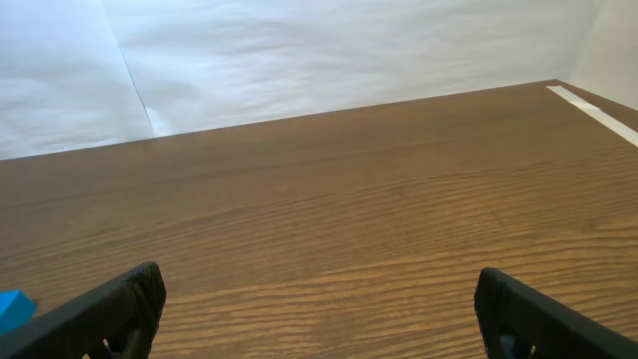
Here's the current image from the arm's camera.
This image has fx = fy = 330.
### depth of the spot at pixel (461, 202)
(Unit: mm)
376 millimetres.

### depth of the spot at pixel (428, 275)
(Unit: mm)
297 millimetres.

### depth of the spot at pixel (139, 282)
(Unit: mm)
85 millimetres.

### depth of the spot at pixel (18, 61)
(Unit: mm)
512 millimetres.

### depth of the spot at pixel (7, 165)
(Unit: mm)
570 millimetres.

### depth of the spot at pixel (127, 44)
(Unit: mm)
517 millimetres.

